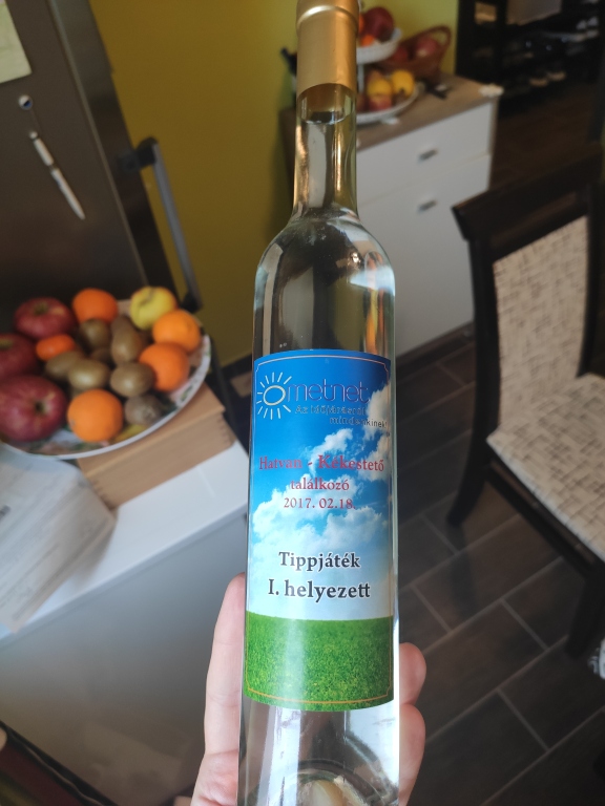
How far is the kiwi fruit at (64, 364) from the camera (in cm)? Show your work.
Edge pixels: (76, 350), (55, 380)
Physical span ~ 5.2 cm
Apparent span = sqrt((76 - 55)**2 + (380 - 350)**2) = 37 px
Focal length ~ 610 px
Distance from the camera = focal length * physical span / apparent span = 610 * 5.2 / 37 = 85.7 cm
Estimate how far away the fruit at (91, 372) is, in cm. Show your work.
Edge pixels: (67, 374), (109, 374)
Physical span ~ 5.7 cm
Apparent span = 109 - 67 = 42 px
Distance from the camera = focal length * physical span / apparent span = 610 * 5.7 / 42 = 82.8 cm
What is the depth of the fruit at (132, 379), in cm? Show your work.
Edge pixels: (109, 380), (154, 380)
Physical span ~ 6.0 cm
Apparent span = 154 - 109 = 45 px
Distance from the camera = focal length * physical span / apparent span = 610 * 6.0 / 45 = 81.3 cm
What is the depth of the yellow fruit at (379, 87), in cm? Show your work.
Edge pixels: (366, 87), (392, 87)
Physical span ~ 6.0 cm
Apparent span = 392 - 366 = 26 px
Distance from the camera = focal length * physical span / apparent span = 610 * 6.0 / 26 = 140.8 cm
